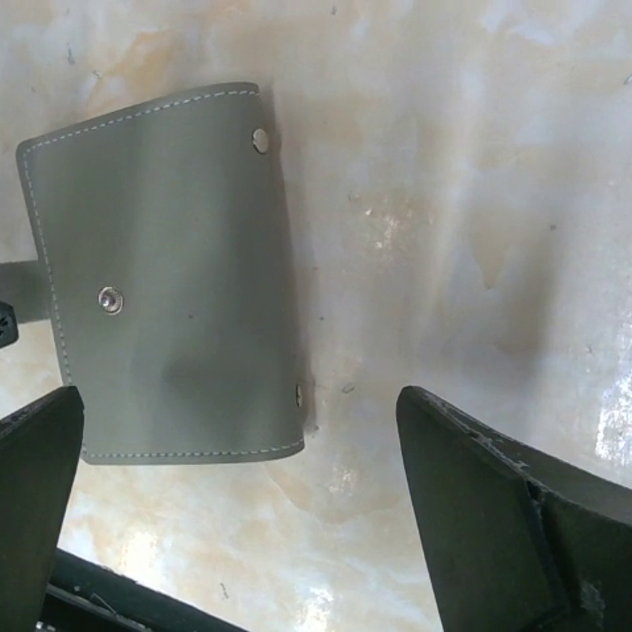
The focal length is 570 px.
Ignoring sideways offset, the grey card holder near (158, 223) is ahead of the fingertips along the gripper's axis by 4.4 cm.
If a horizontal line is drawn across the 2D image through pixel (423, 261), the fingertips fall below it.
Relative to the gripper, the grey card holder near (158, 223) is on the left.
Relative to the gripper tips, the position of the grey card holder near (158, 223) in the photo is higher.
